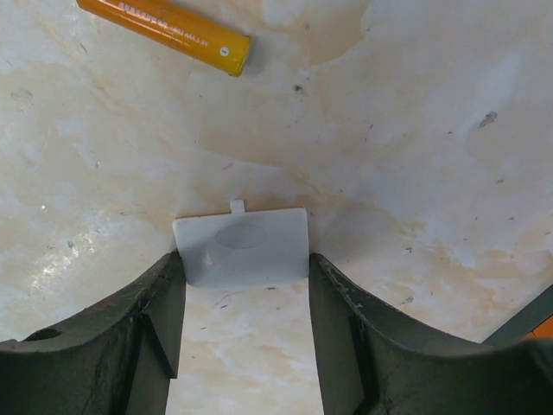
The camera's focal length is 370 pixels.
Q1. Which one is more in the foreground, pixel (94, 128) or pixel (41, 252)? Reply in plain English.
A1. Pixel (94, 128) sits closer.

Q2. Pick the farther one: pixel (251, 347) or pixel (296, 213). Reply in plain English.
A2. That's pixel (251, 347).

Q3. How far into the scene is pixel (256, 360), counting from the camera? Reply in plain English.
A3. Close to 19.1 cm.

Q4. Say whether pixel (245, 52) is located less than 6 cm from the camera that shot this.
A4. Nope

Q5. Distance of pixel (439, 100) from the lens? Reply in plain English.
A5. 11.5 cm, roughly.

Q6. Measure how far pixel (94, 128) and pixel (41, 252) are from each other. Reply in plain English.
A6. Just about 6.3 cm.

